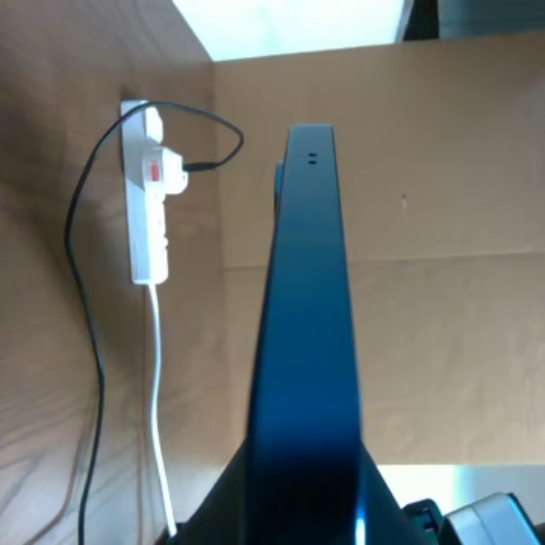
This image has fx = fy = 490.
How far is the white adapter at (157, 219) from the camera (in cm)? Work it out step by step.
Physical size ≈ 19.9 cm
Edge pixels: (150, 108), (162, 281)
Size in pixels = √((162 - 150)² + (281 - 108)²) = 173 px
Depth = focal length · physical size / size in pixels = 490 · 19.9 / 173 = 56.4 cm
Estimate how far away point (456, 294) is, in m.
0.91
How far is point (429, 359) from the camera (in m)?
0.93
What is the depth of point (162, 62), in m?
0.70
